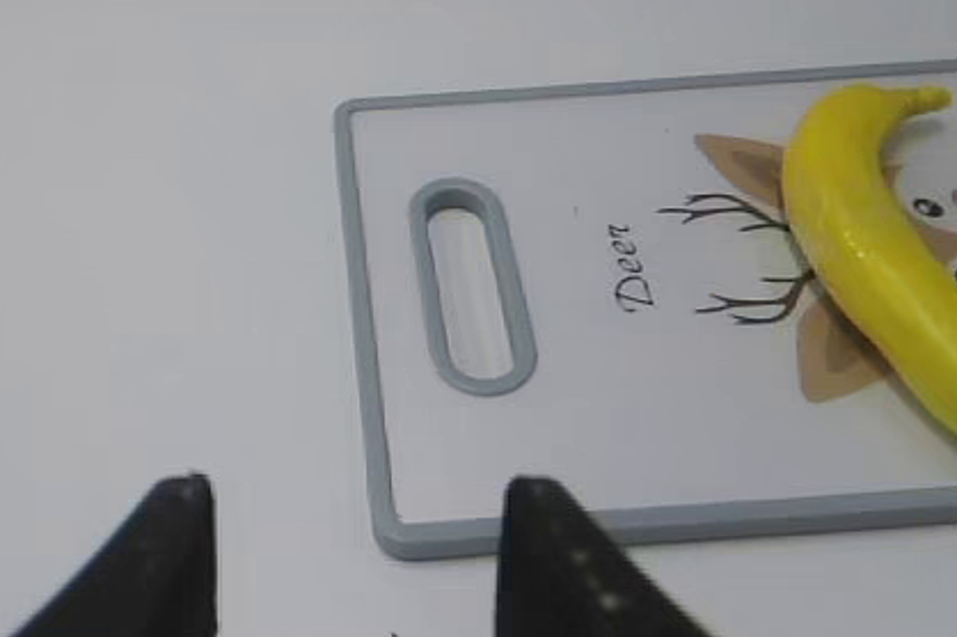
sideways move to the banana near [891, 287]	right 0.190 m
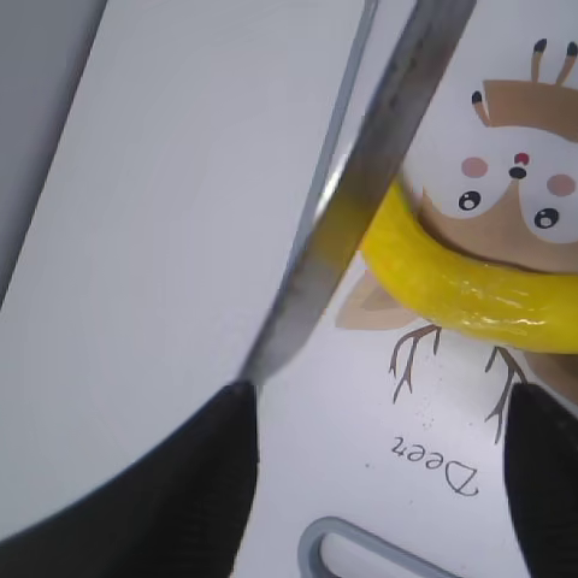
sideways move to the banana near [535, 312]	right 0.067 m
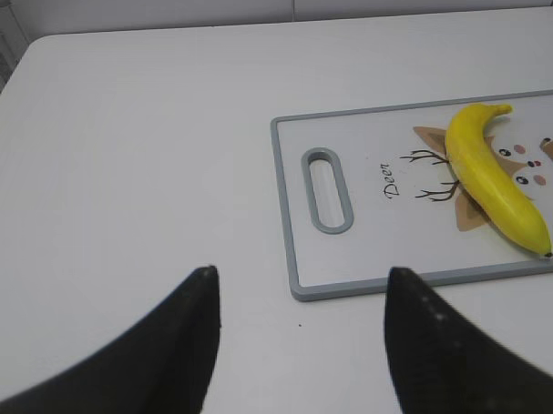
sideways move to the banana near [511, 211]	right 0.181 m
